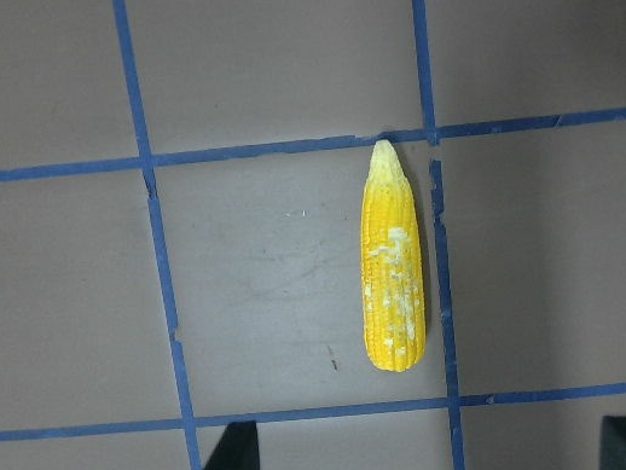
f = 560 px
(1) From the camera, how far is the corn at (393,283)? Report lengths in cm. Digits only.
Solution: 42.2
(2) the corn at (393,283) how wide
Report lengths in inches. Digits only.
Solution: 1.8
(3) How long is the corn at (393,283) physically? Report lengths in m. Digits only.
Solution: 0.179
